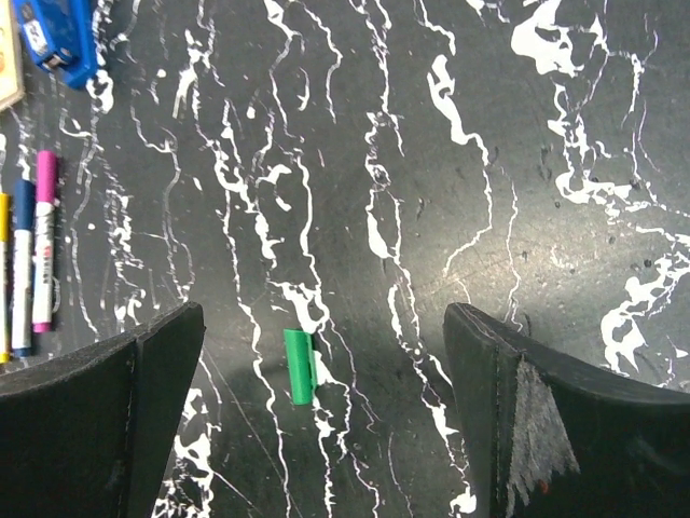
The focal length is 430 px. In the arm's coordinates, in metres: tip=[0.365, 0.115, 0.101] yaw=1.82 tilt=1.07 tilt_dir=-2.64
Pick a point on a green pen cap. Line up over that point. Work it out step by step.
Green pen cap: pixel (298, 340)
Where the gripper would land: (392, 314)
Error right in the picture ≈ -0.051 m
Error up in the picture ≈ -0.014 m
Picture right, in the arm's axes = (cos(yaw), sin(yaw)) = (cos(1.82), sin(1.82)) = (-0.247, 0.969)
Picture up, in the arm's axes = (-sin(yaw), cos(yaw)) = (-0.969, -0.247)
Move = error right · picture right + error up · picture up = -0.051 · (-0.247, 0.969) + (-0.014) · (-0.969, -0.247) = (0.026, -0.046) m
Target = tip + move = (0.365, 0.115) + (0.026, -0.046) = (0.391, 0.069) m
Distance to move = √(0.026² + (-0.046)²) = 0.053 m
Already lined up (within 0.02 m)? 0.053 ≥ 0.02, so no
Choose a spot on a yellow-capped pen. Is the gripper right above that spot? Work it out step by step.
Yellow-capped pen: pixel (5, 350)
Where the gripper would land: (392, 314)
Error right in the picture ≈ -0.316 m
Error up in the picture ≈ -0.028 m
Picture right, in the arm's axes = (cos(yaw), sin(yaw)) = (cos(1.82), sin(1.82)) = (-0.247, 0.969)
Picture up, in the arm's axes = (-sin(yaw), cos(yaw)) = (-0.969, -0.247)
Move = error right · picture right + error up · picture up = -0.316 · (-0.247, 0.969) + (-0.028) · (-0.969, -0.247) = (0.105, -0.299) m
Target = tip + move = (0.365, 0.115) + (0.105, -0.299) = (0.470, -0.184) m
Distance to move = √(0.105² + (-0.299)²) = 0.317 m
Lined up (within 0.02 m)? 0.317 ≥ 0.02, so no
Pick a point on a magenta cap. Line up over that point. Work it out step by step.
Magenta cap: pixel (46, 177)
Where the gripper would land: (392, 314)
Error right in the picture ≈ -0.274 m
Error up in the picture ≈ 0.107 m
Picture right, in the arm's axes = (cos(yaw), sin(yaw)) = (cos(1.82), sin(1.82)) = (-0.247, 0.969)
Picture up, in the arm's axes = (-sin(yaw), cos(yaw)) = (-0.969, -0.247)
Move = error right · picture right + error up · picture up = -0.274 · (-0.247, 0.969) + 0.107 · (-0.969, -0.247) = (-0.036, -0.292) m
Target = tip + move = (0.365, 0.115) + (-0.036, -0.292) = (0.329, -0.177) m
Distance to move = √((-0.036)² + (-0.292)²) = 0.294 m
Already lined up (within 0.02 m)? 0.294 ≥ 0.02, so no
